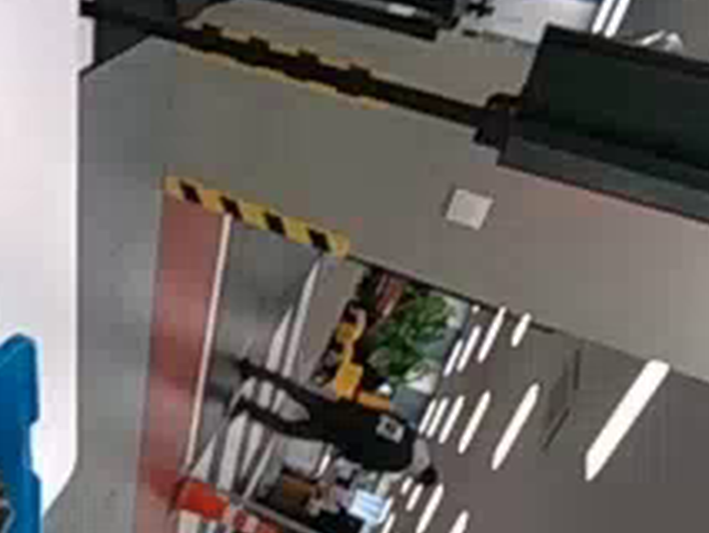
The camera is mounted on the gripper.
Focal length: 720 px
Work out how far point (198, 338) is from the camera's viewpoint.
4.31 meters.

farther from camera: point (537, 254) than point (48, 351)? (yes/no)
Yes.

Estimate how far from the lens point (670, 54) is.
1.63 meters.

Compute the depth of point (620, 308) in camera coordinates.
2.66 meters.

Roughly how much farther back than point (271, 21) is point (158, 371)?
1.08 meters.

